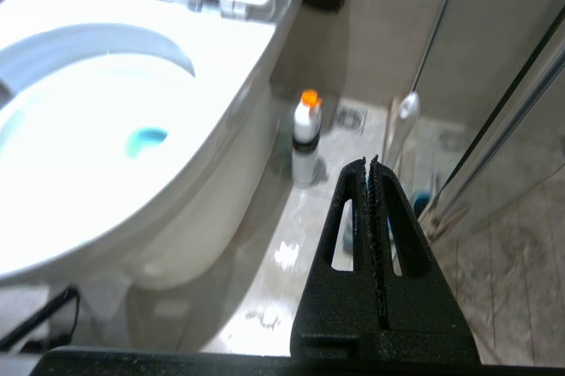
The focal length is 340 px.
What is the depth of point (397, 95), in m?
1.015
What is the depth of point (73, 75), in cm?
54.1
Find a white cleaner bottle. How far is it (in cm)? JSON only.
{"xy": [308, 108], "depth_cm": 67.0}
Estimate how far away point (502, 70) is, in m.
0.862
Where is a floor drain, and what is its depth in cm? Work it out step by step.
Location: (348, 116)
Edge pixels: (334, 115), (363, 122)
Size in pixels = sqrt((363 - 334)^2 + (122 - 115)^2) = 30 px
True size ≈ 9.2 cm
Distance from the camera = focal length * true size / size in pixels = 340 * 9.2 / 30 = 104.3 cm
